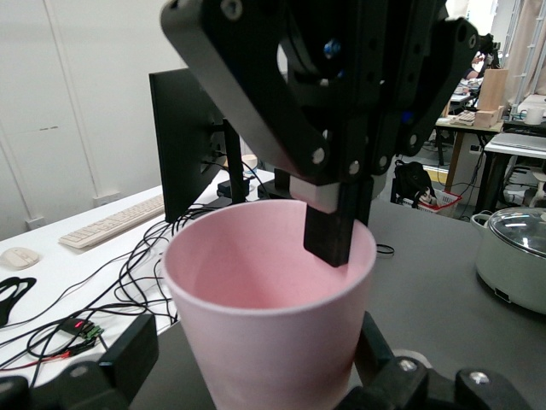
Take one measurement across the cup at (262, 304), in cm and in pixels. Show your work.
Real size ≈ 6.3 cm
Edge pixels: (176, 304), (365, 304)
Apparent size = 365 - 176 = 189 px
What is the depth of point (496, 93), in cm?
215.3
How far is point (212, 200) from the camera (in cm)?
120.3
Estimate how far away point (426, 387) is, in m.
0.098
